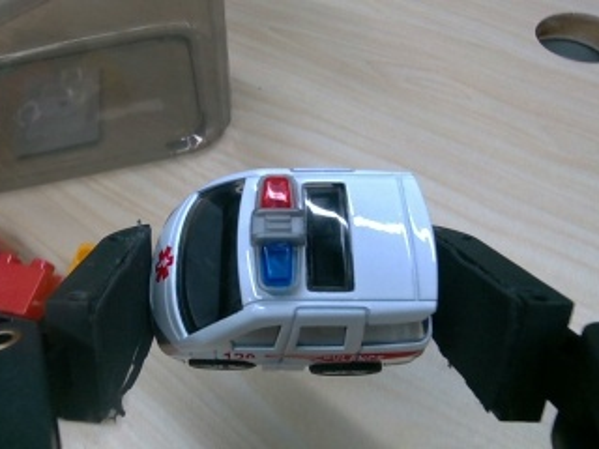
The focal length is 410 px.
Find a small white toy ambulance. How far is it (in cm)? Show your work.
Position in the image: (298, 268)
Endpoints: (152, 272), (437, 272)
Size in the image = 437 - 152 = 285 px
Real size ~ 5.7 cm
Depth = focal length * real size / size in the image = 410 * 5.7 / 285 = 8.2 cm
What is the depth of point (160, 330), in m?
0.085
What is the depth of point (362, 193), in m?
0.083
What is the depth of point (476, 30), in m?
0.258
